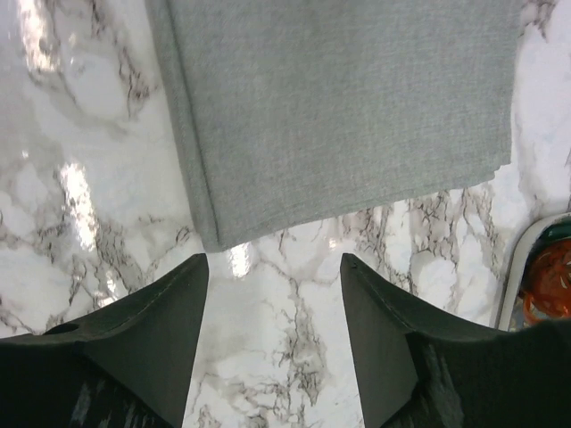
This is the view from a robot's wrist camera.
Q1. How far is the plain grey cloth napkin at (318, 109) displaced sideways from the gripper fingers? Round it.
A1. right 0.03 m

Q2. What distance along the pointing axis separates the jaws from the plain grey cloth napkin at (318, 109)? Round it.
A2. 0.12 m

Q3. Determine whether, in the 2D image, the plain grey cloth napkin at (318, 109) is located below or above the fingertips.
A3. above

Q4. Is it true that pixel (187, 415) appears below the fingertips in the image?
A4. yes

